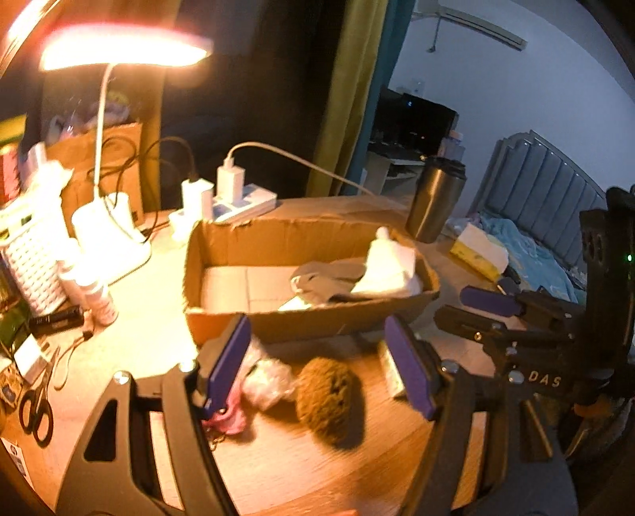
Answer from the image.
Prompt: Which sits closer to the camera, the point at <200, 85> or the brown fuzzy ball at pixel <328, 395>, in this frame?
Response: the brown fuzzy ball at pixel <328, 395>

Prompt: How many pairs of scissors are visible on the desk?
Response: One pair.

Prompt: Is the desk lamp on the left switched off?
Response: No, it is switched on.

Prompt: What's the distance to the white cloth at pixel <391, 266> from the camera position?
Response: 0.245 meters

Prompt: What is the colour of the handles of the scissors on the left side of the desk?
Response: The handles of the scissors are black.

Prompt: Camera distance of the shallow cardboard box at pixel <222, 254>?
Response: 0.279 meters

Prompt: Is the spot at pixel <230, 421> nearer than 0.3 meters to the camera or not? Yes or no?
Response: yes

